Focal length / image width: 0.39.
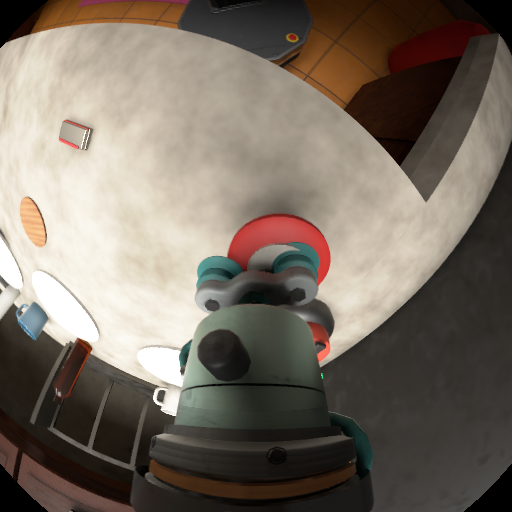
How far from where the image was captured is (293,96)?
0.459 ft

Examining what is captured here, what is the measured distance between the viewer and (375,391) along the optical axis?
248 millimetres

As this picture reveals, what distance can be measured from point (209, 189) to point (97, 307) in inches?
13.29

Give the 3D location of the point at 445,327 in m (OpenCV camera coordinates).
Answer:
(0.295, 0.111, 0.193)

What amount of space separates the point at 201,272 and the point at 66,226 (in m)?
0.276

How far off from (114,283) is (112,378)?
1.910 ft

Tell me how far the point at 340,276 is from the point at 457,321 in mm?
218

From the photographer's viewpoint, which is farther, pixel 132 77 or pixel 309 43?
pixel 309 43

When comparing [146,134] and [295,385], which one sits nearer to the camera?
[295,385]

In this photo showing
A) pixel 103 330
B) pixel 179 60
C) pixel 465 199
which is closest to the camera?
pixel 179 60

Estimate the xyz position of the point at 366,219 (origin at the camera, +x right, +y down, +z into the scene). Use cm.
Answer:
(13.0, -4.3, 20.6)

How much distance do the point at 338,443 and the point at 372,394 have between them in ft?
1.166

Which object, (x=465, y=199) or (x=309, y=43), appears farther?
(x=309, y=43)

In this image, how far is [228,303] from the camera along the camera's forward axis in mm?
108

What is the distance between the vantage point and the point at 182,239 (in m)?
0.221

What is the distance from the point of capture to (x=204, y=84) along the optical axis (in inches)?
5.20

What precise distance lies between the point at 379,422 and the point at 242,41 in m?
1.169

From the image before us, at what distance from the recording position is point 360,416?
240 mm

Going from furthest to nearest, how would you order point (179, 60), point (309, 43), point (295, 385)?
point (309, 43) → point (179, 60) → point (295, 385)

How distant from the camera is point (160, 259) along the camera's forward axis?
0.777 feet

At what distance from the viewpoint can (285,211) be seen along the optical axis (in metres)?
0.204

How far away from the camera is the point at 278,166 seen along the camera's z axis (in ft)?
0.586

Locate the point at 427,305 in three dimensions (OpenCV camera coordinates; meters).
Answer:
(0.293, 0.084, 0.242)
